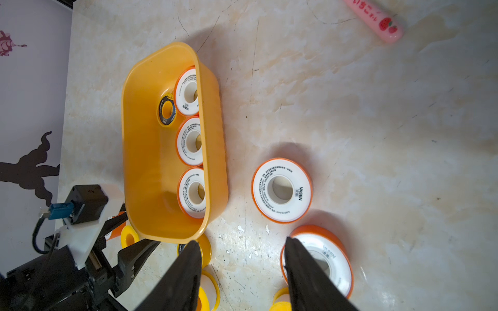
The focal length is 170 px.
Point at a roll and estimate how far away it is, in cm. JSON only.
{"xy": [281, 185], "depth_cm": 22.8}
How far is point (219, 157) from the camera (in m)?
0.244
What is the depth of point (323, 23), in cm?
21.3
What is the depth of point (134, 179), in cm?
28.6
